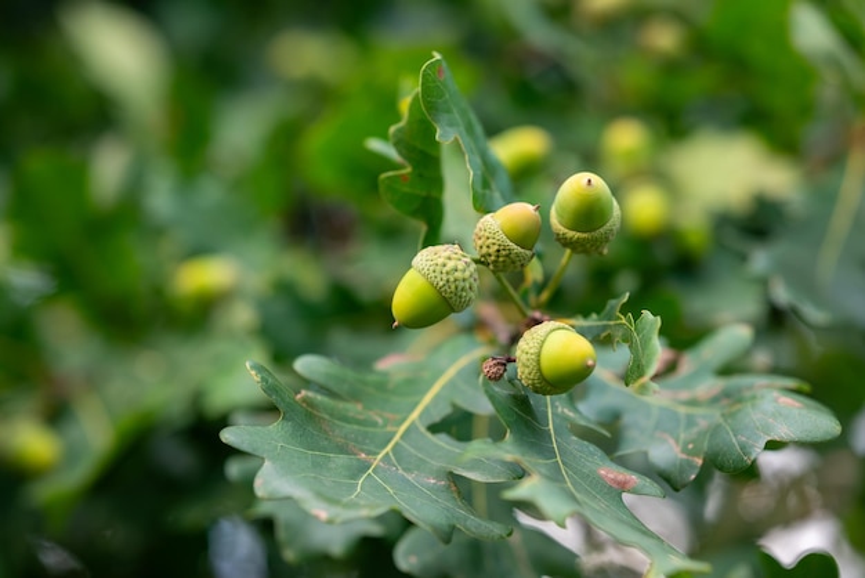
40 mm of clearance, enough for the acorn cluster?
No.
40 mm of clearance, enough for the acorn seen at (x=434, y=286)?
Yes.
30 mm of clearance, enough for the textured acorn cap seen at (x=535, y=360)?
Yes.
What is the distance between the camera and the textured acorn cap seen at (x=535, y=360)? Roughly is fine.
332 mm.
